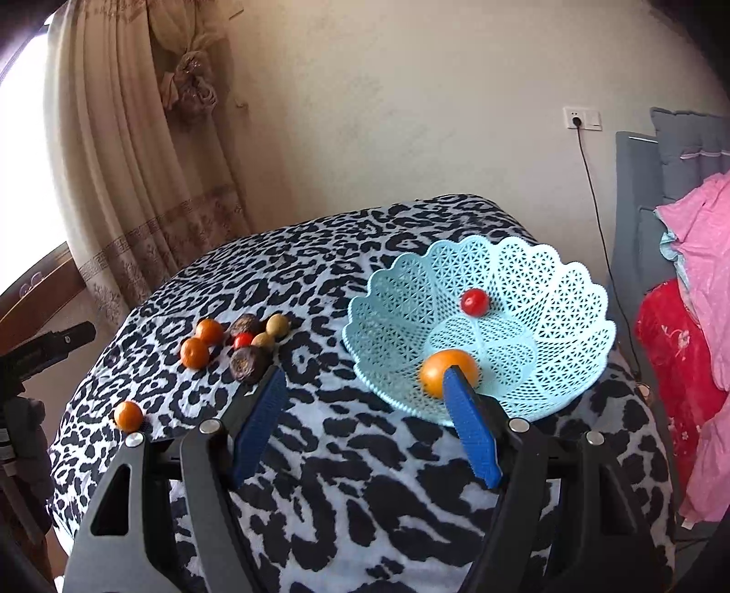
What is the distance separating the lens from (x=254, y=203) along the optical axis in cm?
122.2

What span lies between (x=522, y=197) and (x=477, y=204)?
61.3 cm

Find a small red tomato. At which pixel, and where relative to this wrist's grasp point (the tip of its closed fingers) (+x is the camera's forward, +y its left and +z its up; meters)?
(475,301), offset (0.121, -0.106, 0.034)

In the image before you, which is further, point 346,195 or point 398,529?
point 346,195

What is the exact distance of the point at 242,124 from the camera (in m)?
1.00

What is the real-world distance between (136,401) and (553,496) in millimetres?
445

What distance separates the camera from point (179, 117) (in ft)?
2.64

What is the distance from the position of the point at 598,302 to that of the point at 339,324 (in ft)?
0.84

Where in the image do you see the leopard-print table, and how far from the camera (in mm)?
[365,456], 177 mm

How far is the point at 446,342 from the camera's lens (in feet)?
0.81

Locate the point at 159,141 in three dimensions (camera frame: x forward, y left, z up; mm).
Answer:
(722, 759, 592)

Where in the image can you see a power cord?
(593, 196)

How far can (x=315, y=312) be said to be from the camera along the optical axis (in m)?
0.34

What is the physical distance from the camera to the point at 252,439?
2.95 inches

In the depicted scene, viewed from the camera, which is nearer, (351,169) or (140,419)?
(140,419)

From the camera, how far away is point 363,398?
0.22m

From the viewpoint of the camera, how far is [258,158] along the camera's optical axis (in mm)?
1089

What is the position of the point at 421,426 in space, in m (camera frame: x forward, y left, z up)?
(0.182, -0.043, -0.091)

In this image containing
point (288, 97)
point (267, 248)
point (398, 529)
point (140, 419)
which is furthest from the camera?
point (288, 97)

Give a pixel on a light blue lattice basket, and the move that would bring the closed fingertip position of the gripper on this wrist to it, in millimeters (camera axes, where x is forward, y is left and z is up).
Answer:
(566,292), offset (77, -186, 43)

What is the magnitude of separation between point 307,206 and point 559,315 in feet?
3.71
